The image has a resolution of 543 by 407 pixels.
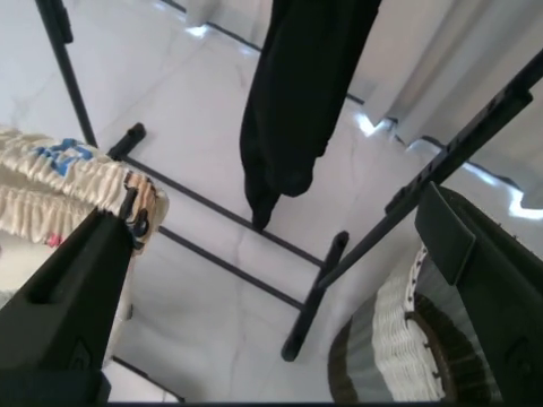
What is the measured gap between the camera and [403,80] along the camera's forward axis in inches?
48.70

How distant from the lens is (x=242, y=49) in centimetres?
145.6

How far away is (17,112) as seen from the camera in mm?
1115

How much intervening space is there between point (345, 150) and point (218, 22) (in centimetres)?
73.6

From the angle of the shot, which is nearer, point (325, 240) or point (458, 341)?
point (458, 341)

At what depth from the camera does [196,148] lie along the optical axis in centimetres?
119.6

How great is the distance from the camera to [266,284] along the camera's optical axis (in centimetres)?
101.8

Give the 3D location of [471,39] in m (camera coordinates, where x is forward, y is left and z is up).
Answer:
(1.033, -0.555, 0.458)

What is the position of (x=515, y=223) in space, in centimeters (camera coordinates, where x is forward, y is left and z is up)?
(131.4, -85.8, -7.0)

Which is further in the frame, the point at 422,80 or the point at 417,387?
the point at 422,80

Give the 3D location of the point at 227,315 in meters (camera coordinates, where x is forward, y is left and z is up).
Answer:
(0.950, 0.114, -0.295)

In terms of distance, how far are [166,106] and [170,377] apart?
2.824 feet

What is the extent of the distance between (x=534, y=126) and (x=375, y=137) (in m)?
0.489

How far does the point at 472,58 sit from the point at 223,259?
0.918 m

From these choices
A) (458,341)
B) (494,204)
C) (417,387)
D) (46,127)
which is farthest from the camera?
(494,204)

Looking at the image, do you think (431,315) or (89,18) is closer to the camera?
(431,315)

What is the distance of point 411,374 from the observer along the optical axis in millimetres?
571

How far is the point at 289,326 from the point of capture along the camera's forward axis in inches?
38.31

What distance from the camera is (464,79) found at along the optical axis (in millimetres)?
1142

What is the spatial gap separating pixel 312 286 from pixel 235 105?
2.282 feet

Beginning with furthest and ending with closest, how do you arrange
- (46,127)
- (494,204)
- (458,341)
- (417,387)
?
(494,204) > (46,127) > (458,341) > (417,387)

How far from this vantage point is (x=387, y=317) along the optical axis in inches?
24.75

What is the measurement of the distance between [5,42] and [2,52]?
0.050 metres
